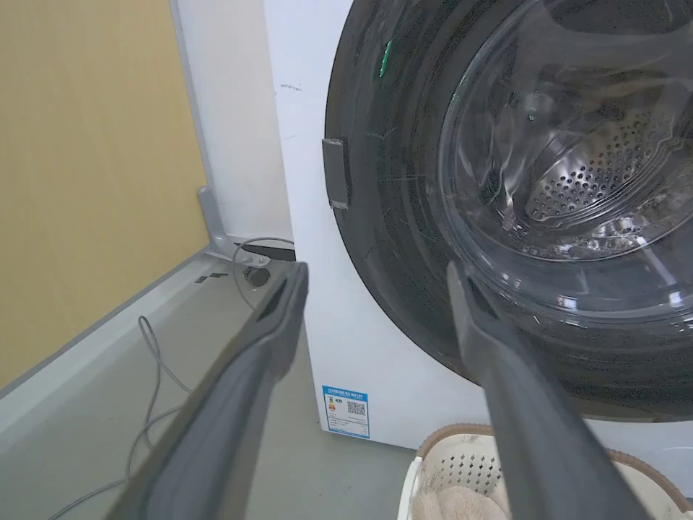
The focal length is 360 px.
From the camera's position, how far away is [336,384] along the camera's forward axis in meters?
0.515

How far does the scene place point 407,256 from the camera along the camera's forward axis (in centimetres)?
35.2

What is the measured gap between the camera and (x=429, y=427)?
1.644 ft

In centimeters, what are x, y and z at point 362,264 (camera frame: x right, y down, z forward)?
(1.5, 0.5, 35.8)

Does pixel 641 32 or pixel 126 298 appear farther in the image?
pixel 126 298

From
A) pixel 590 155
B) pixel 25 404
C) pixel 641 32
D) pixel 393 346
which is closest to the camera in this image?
pixel 641 32

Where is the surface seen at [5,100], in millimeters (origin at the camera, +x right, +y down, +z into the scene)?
(-539, -252, 579)

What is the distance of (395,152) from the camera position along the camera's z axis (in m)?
0.308

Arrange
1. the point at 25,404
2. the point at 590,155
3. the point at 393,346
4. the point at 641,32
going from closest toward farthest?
the point at 641,32
the point at 590,155
the point at 393,346
the point at 25,404

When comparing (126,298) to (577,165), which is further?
(126,298)

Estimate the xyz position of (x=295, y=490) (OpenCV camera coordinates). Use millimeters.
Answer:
(-77, 348, 547)

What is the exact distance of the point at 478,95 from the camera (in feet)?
0.967

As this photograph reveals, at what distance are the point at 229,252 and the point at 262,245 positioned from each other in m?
0.096

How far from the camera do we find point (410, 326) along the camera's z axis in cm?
37.8

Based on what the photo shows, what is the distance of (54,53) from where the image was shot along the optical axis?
24.70 inches

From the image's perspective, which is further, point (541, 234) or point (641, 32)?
point (541, 234)

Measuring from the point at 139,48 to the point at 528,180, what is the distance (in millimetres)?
842

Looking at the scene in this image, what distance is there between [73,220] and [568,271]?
85.0cm

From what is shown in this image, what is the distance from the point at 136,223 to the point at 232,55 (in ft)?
1.491

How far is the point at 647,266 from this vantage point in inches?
12.86

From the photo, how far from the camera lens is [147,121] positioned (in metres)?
0.827

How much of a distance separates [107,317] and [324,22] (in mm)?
805

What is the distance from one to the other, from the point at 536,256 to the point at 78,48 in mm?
846
